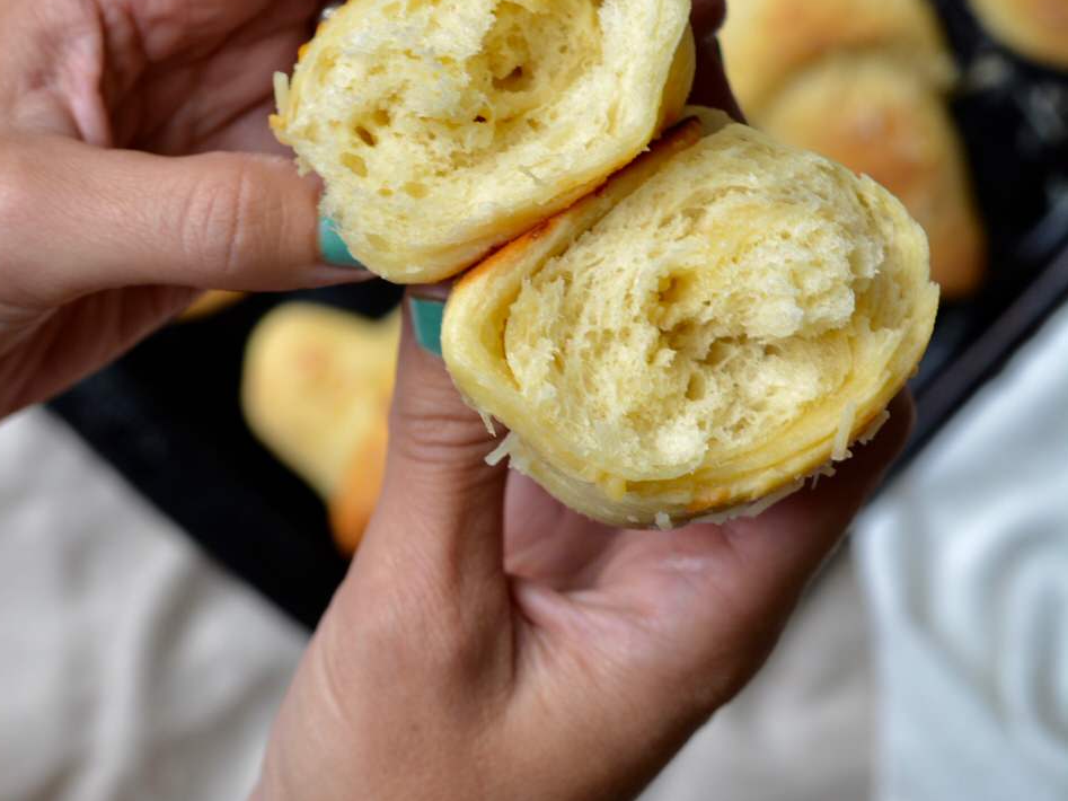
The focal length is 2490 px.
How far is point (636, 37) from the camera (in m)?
0.355
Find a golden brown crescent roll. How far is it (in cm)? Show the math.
Pixel: (695, 327)
Opposite edges: (471, 403), (926, 248)
Apparent size = √((926 - 471)² + (403 - 248)²) = 481 px
Physical size ≈ 7.0 cm
Depth = focal length × physical size / apparent size = 2490 × 7.0 / 481 = 36.2 cm
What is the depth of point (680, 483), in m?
0.361
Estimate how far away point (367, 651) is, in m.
0.399
